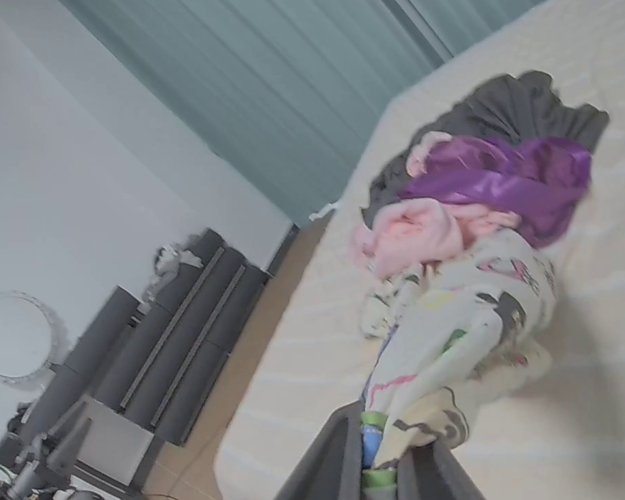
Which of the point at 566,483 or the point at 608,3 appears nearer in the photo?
the point at 566,483

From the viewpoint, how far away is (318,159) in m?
2.164

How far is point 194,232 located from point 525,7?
227.3 centimetres

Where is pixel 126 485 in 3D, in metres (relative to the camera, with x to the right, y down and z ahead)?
(-1.116, 1.355, 1.749)

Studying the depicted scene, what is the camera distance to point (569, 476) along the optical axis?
0.638 feet

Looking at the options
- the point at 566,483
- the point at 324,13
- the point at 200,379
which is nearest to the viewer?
the point at 566,483

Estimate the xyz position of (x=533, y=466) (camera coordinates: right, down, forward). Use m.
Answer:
(0.169, 0.177, 0.222)

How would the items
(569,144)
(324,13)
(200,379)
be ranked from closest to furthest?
1. (569,144)
2. (324,13)
3. (200,379)

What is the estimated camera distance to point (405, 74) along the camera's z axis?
154.1cm

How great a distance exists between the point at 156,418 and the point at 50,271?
1.058 metres

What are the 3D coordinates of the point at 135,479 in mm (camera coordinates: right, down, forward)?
(-1068, 1335, 1790)

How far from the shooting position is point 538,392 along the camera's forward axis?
10.19 inches

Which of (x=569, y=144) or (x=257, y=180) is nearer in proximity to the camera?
(x=569, y=144)

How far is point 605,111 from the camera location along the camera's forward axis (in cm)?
36.9

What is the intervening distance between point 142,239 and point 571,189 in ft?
8.006

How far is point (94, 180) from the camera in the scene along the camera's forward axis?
2.172 meters

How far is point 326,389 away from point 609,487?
389mm

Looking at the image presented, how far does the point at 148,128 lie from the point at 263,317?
1414mm

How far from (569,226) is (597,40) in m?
0.519

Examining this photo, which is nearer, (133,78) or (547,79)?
(547,79)

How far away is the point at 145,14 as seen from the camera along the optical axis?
70.08 inches

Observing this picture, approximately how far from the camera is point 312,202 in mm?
2473

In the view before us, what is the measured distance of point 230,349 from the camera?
2075 millimetres
